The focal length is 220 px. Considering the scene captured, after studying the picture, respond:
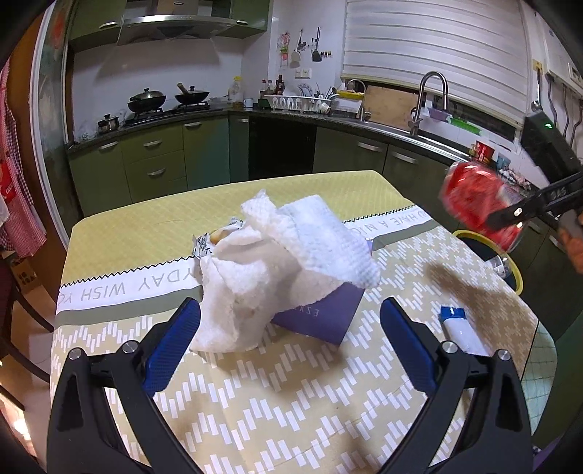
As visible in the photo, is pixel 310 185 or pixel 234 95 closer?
pixel 310 185

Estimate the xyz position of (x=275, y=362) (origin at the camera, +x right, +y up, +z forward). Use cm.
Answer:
(-1.1, -9.8, 15.9)

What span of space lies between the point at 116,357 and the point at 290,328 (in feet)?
0.49

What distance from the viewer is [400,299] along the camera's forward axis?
8.55 inches

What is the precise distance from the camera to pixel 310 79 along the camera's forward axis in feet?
4.95

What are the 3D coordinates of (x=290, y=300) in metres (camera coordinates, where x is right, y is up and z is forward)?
(0.001, -0.038, 0.135)

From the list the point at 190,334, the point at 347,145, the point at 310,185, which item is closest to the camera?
the point at 190,334

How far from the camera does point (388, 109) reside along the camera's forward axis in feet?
3.89

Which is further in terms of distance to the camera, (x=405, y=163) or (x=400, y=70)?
(x=400, y=70)

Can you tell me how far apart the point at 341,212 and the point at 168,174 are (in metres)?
1.51

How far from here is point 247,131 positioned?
4.826 feet

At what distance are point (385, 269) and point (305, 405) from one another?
0.18m

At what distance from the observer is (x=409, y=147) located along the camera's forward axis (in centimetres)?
77.5

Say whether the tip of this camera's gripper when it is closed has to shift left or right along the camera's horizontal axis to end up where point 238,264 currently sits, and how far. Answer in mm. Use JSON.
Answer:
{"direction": "left", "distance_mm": 31}

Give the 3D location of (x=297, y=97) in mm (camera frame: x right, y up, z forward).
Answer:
(59, 977, 1326)

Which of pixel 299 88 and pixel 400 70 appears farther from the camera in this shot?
pixel 299 88

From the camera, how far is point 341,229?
0.500 ft

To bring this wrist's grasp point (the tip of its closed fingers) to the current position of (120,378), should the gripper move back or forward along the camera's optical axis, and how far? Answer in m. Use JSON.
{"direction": "back", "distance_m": 0.085}

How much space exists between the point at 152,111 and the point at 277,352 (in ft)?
6.32

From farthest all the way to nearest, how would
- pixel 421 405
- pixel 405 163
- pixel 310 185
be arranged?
pixel 405 163, pixel 310 185, pixel 421 405

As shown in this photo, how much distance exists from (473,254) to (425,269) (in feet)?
0.46

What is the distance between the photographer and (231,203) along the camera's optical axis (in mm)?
339

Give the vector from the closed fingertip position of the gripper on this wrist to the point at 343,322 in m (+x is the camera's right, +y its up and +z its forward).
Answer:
(0.041, -0.028, 0.025)

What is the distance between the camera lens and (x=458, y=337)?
16.4 cm

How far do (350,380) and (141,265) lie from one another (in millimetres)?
256

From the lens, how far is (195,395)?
0.13m

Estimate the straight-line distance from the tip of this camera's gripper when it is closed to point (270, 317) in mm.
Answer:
28
